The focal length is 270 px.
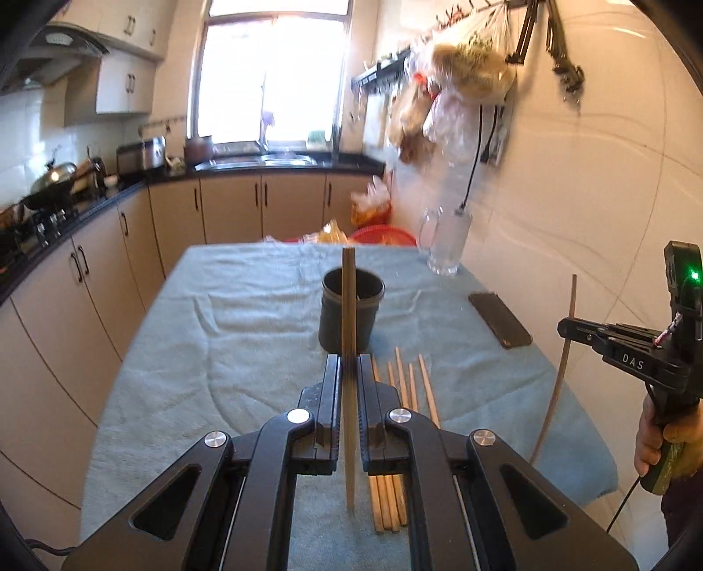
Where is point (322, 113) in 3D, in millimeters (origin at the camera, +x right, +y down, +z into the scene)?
(-207, -1387, 1747)

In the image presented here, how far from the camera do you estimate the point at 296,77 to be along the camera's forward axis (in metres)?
1.539

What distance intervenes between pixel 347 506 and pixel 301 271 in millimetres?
451

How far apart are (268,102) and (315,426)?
2.217 metres

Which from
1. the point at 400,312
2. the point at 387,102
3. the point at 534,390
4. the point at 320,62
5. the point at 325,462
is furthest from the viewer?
the point at 320,62

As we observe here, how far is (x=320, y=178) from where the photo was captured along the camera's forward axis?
1.453 m

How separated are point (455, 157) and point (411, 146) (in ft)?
1.351

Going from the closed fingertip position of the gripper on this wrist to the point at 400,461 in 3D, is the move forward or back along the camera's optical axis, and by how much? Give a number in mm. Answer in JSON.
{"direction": "back", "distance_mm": 67}

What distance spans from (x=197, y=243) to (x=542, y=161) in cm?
175.0

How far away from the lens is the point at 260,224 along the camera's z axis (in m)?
1.533

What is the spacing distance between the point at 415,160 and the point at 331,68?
1282 millimetres

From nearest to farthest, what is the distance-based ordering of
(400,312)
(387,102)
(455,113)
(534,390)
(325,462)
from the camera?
(325,462) → (534,390) → (400,312) → (455,113) → (387,102)

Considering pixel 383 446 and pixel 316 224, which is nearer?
pixel 383 446

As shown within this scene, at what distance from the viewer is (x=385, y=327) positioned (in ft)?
1.448

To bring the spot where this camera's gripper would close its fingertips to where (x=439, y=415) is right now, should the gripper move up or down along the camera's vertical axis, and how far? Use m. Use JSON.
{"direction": "down", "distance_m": 0.121}

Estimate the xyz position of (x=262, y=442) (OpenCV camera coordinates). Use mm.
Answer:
(-24, 41, 63)

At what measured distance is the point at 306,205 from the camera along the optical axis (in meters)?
1.526

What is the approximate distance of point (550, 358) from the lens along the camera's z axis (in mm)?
501

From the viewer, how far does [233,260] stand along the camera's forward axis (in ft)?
1.861

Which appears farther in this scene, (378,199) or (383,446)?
(378,199)

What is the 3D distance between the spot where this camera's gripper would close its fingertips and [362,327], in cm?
22.3

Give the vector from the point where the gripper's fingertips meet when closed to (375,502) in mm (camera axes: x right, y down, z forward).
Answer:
(26, 171, 76)

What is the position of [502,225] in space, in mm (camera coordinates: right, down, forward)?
(429, -190, 654)

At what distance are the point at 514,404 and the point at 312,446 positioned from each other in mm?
374

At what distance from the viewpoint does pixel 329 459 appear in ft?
0.209

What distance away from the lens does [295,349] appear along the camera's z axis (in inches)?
14.82
